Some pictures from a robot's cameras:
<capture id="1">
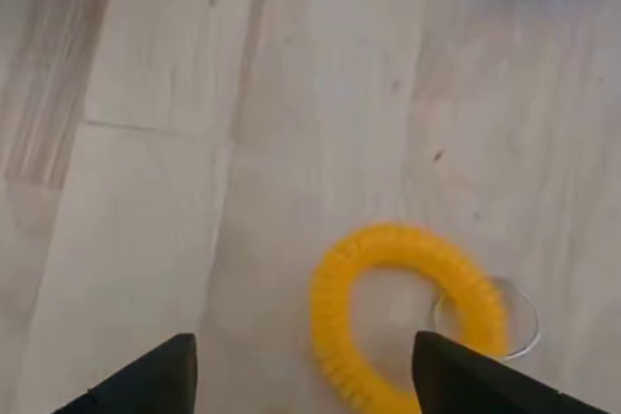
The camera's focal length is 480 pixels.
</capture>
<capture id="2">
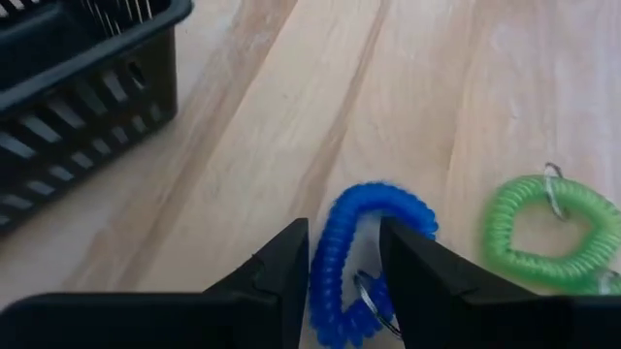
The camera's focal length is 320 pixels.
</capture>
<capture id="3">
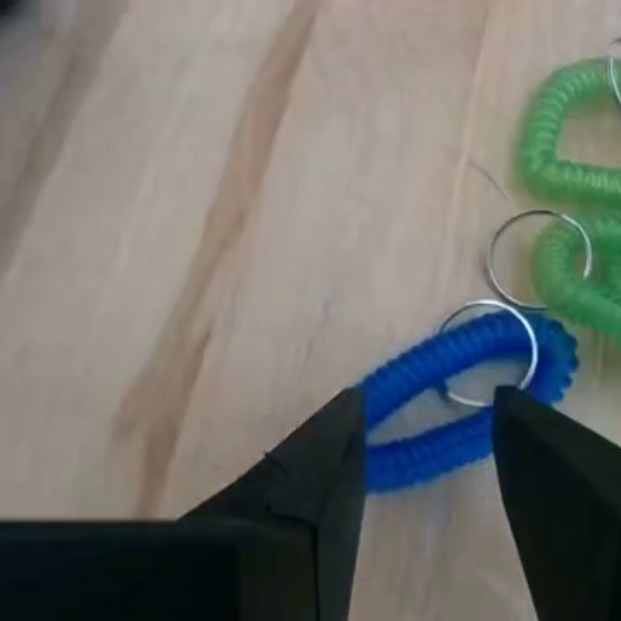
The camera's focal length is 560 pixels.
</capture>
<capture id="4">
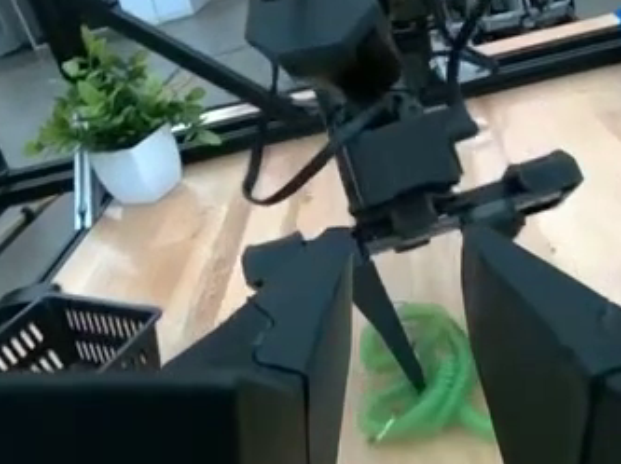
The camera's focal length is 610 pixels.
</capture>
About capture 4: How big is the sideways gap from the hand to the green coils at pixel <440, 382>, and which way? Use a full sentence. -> The off-center distance of the green coils at pixel <440, 382> from the gripper centerline is 0.039 m right.
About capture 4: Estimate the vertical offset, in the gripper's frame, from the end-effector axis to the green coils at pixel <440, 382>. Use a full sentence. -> The vertical component of the green coils at pixel <440, 382>'s offset from the gripper axis, in the wrist image, is 0.167 m down.
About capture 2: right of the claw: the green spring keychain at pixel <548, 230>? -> Yes
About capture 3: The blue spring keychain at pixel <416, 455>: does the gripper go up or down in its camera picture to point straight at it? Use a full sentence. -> As shown by the wrist cam, the gripper reaches the blue spring keychain at pixel <416, 455> in aim by moving down.
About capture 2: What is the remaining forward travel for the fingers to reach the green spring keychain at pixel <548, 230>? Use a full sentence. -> The approach-axis offset between the TCP and the green spring keychain at pixel <548, 230> is 0.008 m.
